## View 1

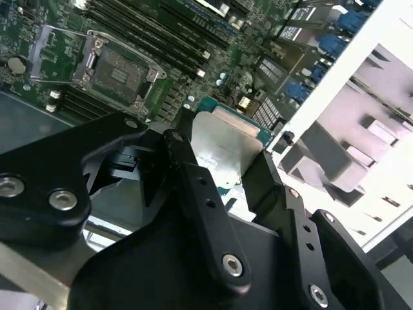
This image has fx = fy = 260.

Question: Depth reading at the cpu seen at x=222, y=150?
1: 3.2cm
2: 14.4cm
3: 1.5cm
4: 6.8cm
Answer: 2

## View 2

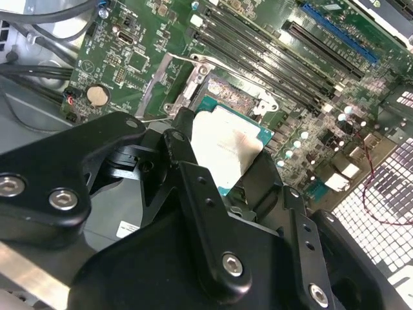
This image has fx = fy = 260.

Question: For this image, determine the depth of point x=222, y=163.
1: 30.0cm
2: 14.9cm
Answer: 2

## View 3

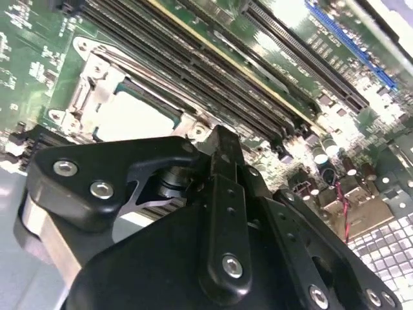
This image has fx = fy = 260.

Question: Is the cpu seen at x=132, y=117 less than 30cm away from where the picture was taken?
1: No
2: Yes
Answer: 2

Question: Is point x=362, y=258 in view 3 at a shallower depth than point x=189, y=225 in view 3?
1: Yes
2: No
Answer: 2

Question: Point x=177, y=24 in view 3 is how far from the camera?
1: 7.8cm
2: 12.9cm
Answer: 2

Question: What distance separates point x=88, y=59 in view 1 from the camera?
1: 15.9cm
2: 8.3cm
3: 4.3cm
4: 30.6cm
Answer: 4

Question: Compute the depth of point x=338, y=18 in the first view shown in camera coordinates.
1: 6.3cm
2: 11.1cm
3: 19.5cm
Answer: 3

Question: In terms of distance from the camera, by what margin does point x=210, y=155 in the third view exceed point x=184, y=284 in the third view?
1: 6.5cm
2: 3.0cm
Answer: 1

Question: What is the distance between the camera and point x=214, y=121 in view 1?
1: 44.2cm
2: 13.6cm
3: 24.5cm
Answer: 2

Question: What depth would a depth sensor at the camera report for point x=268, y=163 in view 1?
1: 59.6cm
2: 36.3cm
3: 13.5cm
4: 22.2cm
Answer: 3

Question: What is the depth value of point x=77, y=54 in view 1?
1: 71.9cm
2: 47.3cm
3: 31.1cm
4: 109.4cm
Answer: 3

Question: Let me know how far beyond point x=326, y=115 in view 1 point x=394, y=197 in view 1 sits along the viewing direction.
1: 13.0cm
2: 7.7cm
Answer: 2

